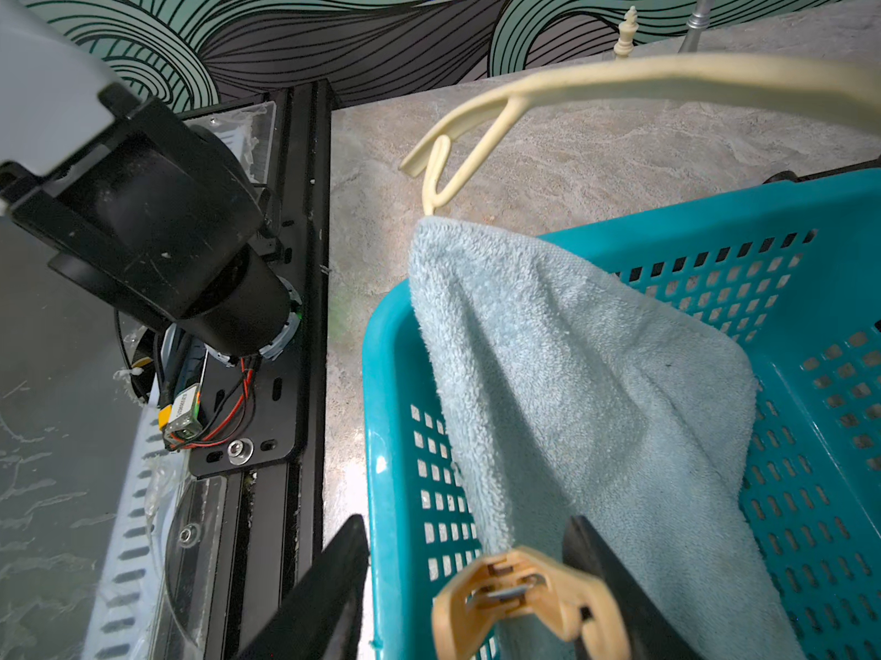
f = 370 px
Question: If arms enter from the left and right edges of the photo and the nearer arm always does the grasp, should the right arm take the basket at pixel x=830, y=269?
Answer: yes

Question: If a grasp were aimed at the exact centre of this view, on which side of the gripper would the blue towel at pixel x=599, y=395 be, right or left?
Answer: right

